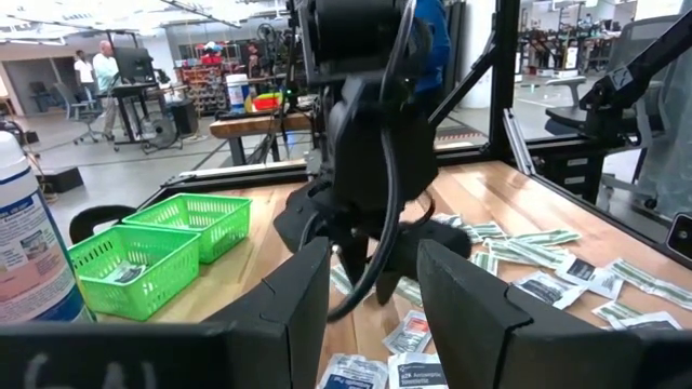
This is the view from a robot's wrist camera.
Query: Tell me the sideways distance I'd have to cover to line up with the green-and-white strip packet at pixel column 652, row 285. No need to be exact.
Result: About 30 centimeters right, I think.
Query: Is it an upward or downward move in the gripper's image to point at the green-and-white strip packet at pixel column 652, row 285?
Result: Shift down, then it points at the green-and-white strip packet at pixel column 652, row 285.
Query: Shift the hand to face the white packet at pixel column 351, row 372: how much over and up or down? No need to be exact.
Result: The move is 1 centimeter left and 18 centimeters down.
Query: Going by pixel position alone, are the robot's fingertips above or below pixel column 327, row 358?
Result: The robot's fingertips appear above pixel column 327, row 358 in the image.
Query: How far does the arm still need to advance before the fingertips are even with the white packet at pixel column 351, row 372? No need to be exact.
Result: Approx. 13 centimeters.
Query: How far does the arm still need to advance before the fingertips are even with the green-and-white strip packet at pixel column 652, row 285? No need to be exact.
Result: The green-and-white strip packet at pixel column 652, row 285: 21 centimeters.
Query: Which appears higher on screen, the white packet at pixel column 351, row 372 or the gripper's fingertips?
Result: The gripper's fingertips are higher in the image.
